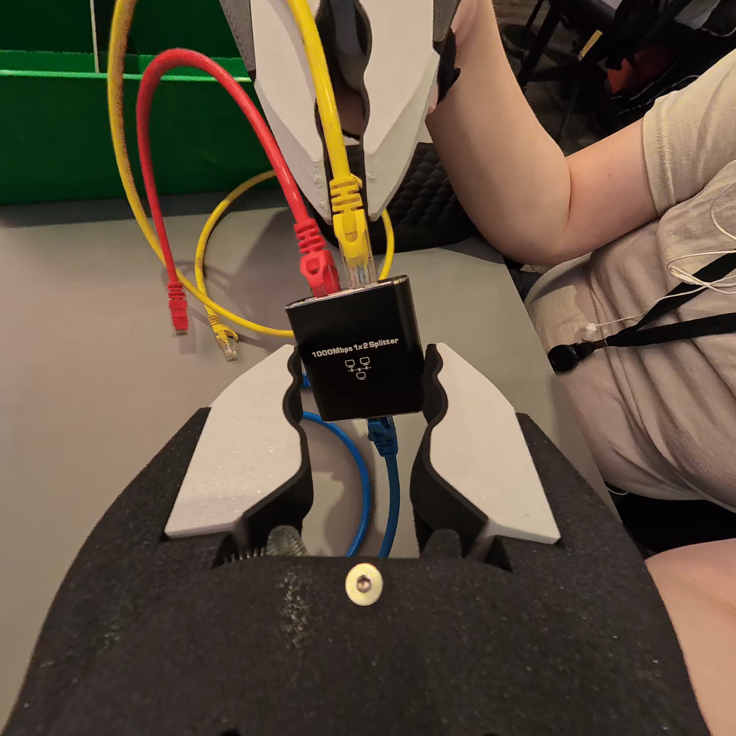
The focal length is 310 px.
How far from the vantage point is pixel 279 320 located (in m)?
0.274

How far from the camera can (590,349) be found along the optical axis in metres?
0.329

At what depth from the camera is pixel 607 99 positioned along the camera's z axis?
1498mm

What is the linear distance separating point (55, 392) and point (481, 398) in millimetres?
294

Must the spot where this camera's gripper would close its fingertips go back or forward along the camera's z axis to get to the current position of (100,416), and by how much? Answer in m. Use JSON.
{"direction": "forward", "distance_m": 0.083}

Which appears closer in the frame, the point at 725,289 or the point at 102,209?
the point at 725,289

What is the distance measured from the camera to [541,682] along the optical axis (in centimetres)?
4.0

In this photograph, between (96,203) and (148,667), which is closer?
(148,667)

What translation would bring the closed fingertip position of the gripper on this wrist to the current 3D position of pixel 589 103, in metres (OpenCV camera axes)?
(1.166, -1.379, 1.478)

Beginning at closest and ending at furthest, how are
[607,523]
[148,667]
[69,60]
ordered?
[148,667], [607,523], [69,60]

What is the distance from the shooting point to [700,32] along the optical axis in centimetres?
114.8

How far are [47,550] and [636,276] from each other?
20.73 inches

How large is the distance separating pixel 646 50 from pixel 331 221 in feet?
6.893

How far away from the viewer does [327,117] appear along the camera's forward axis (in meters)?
0.106

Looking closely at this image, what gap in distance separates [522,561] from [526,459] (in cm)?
2.6

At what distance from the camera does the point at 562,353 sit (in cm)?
35.4

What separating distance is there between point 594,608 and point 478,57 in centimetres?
31.1

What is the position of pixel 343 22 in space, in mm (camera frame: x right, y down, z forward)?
(-11, -148, 132)

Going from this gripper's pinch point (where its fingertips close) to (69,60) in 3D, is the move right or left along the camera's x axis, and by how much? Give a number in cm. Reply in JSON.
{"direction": "left", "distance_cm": 29.8}

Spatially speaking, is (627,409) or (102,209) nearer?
(102,209)

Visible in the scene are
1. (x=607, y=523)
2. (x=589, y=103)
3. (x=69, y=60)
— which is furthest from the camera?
(x=589, y=103)

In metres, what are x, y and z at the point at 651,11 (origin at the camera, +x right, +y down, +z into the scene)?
(1.009, -1.270, 1.100)

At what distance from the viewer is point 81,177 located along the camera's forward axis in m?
0.250

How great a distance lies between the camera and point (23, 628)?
18.6cm

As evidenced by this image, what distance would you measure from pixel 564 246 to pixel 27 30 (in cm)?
56.7

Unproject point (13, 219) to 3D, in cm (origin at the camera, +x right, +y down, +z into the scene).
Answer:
(-29.5, -12.3, 25.7)

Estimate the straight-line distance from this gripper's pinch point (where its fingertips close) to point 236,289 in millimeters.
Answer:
185
